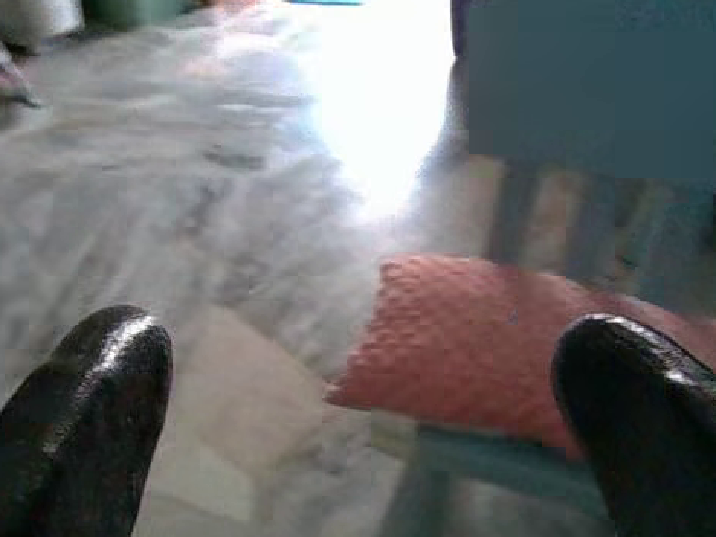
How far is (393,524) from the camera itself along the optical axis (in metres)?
0.78

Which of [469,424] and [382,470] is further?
[382,470]

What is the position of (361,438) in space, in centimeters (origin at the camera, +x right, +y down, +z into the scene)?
(0.4, 27.2, 98.0)

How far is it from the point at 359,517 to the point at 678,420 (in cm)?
87.9

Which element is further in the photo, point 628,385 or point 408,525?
point 408,525

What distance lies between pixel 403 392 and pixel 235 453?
0.44 meters

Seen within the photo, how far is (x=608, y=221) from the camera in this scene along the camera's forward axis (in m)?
0.74

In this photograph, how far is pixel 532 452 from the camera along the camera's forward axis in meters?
0.61

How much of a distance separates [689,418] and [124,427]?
70mm

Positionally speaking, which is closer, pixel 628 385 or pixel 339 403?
pixel 628 385

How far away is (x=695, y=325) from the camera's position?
2.191 feet

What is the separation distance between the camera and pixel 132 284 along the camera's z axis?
49.08 inches

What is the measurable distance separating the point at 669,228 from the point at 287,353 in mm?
653

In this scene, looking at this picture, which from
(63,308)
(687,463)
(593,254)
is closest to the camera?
(687,463)

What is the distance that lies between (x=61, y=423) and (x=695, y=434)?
0.236 ft

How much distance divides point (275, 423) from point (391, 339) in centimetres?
42.3

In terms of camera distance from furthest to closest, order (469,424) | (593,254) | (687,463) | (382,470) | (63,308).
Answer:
(63,308), (382,470), (593,254), (469,424), (687,463)

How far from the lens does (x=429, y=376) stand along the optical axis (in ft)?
2.02

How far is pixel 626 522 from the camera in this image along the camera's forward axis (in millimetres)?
93

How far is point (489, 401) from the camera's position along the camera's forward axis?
0.59 metres

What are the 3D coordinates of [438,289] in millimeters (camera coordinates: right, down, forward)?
(90, 23, 696)

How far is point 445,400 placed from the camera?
0.60m

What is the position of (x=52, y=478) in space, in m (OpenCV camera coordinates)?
(-0.032, 0.022, 0.061)
